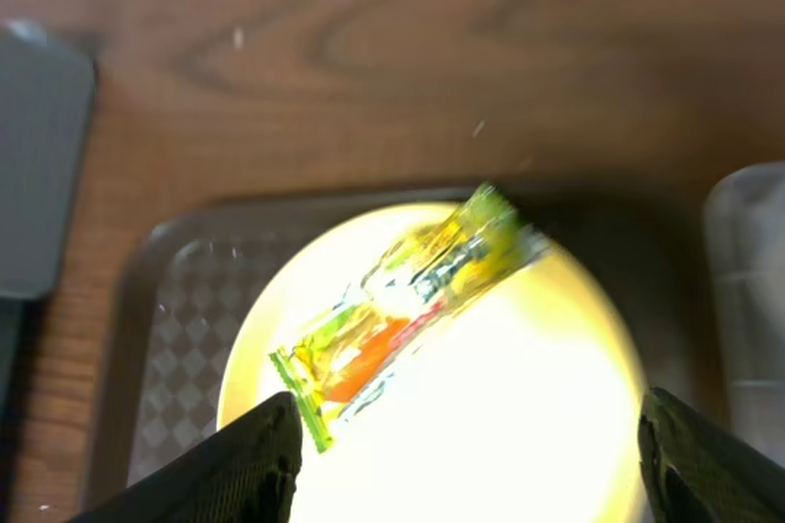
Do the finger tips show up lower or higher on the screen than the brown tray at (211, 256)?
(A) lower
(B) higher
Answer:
(A) lower
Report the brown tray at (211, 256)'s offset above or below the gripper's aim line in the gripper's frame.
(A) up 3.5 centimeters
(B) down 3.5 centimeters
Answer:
(B) down 3.5 centimeters
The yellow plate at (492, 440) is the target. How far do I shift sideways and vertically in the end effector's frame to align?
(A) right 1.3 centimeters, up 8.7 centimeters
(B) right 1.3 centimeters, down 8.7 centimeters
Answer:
(B) right 1.3 centimeters, down 8.7 centimeters
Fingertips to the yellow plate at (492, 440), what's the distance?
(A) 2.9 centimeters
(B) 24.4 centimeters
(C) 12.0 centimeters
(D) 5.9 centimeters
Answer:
(C) 12.0 centimeters
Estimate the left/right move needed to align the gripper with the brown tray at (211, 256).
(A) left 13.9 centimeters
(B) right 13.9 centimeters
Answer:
(A) left 13.9 centimeters
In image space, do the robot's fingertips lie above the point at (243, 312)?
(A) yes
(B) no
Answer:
(B) no
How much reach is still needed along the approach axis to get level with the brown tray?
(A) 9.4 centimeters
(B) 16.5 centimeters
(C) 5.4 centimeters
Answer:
(B) 16.5 centimeters
